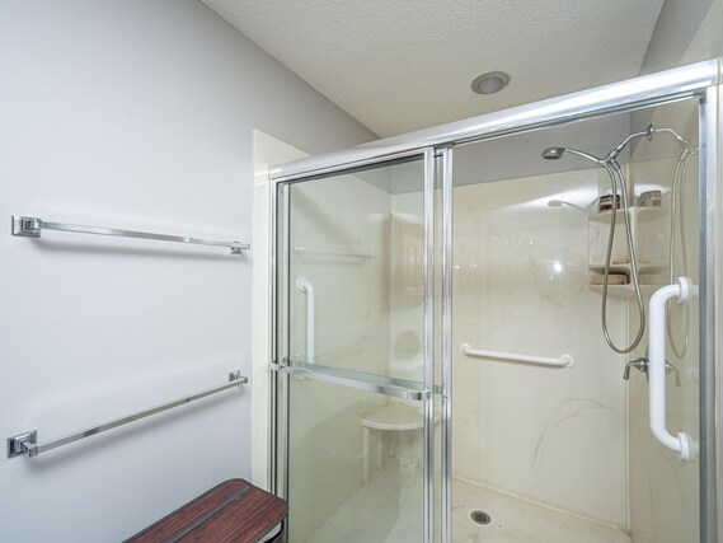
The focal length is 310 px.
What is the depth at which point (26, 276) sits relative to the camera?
0.74 m

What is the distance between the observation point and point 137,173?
0.93m

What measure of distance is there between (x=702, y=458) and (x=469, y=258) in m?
1.39

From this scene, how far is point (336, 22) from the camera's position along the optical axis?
112 cm

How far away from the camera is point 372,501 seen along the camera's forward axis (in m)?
1.27

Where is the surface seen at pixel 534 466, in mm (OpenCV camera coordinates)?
(1018, 1136, 1745)

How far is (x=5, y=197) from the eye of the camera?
0.72m

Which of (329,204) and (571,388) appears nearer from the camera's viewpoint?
(329,204)

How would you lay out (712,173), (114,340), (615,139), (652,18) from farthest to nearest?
(615,139), (652,18), (114,340), (712,173)

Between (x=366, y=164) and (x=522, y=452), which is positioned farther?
(x=522, y=452)

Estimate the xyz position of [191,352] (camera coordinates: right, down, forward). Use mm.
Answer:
(-562, 270, 1052)

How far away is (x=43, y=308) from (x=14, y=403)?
212 millimetres

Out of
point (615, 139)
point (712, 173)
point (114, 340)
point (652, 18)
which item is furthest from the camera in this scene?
point (615, 139)

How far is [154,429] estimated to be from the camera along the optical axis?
0.96m

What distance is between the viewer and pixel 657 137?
995mm

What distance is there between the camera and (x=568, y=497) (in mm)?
1658

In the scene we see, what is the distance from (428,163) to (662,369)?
0.83m

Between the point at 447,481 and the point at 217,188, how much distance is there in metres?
1.30

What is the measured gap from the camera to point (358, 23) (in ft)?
3.67

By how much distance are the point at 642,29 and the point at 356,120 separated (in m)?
1.34

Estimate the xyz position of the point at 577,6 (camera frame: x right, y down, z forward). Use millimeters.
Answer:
(737, -899, 1004)

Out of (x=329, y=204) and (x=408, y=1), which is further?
(x=329, y=204)

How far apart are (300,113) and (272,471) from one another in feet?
5.29
